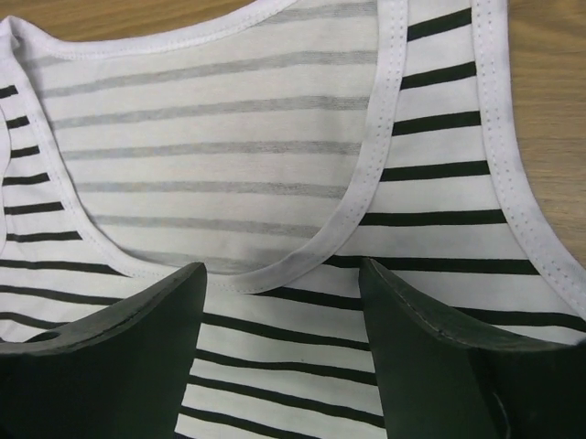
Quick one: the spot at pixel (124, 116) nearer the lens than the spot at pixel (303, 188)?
No
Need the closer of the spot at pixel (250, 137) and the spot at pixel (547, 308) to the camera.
spot at pixel (547, 308)
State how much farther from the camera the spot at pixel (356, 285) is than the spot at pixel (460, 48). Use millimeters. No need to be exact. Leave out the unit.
24
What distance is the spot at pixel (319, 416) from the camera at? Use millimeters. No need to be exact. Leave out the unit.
167
